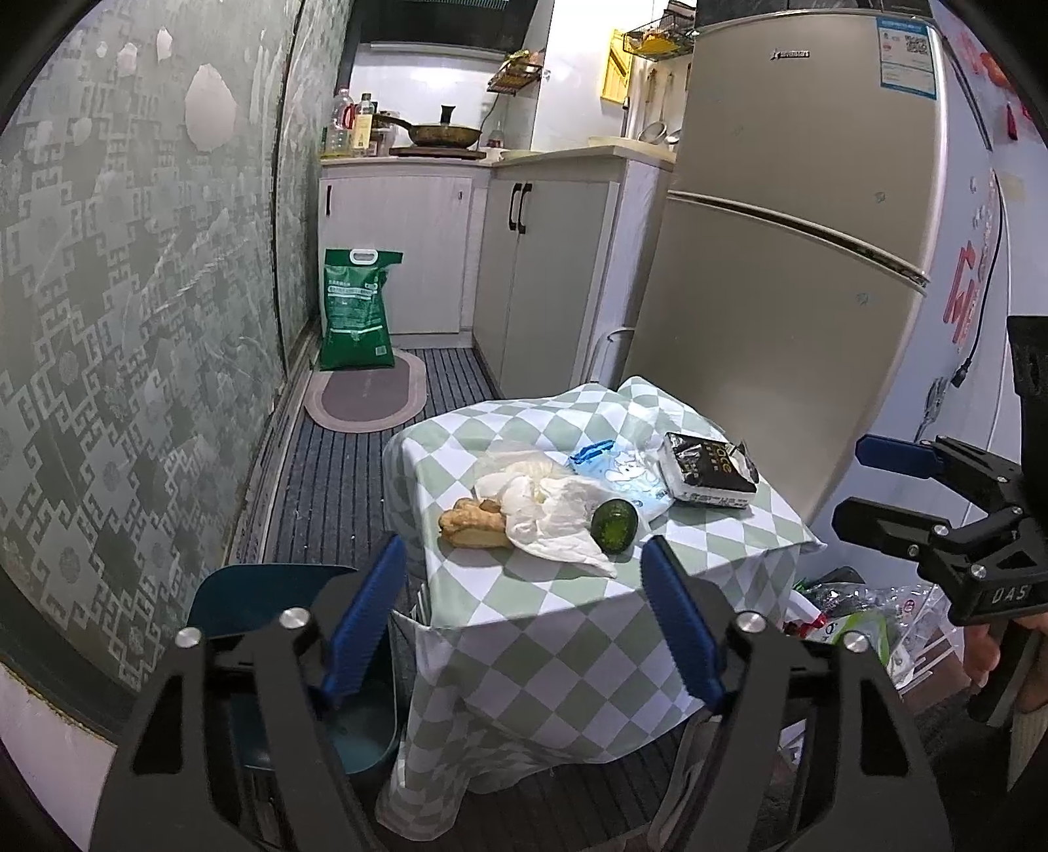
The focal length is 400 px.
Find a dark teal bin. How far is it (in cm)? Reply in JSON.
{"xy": [238, 599], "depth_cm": 34.4}
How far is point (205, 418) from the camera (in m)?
0.47
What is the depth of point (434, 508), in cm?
24.0
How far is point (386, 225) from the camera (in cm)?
118.7
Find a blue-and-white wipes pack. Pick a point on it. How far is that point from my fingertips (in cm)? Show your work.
Where the fingertips would meet: at (519, 539), depth ≈ 13.1 cm
Blue-and-white wipes pack: at (631, 471), depth ≈ 29.5 cm
Forward = object depth - fingertip depth = 29.5 - 13.1 = 16.4 cm
Right of the fingertips ≈ 8.3 cm
Down from the fingertips ≈ -0.7 cm
Total distance = √(forward² + right² + down²) = √(16.4² + 8.3² + (-0.7)²) = 18.4 cm
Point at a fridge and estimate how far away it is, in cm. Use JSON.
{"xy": [809, 306], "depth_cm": 30.9}
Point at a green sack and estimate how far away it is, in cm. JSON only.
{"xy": [354, 273], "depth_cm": 119.8}
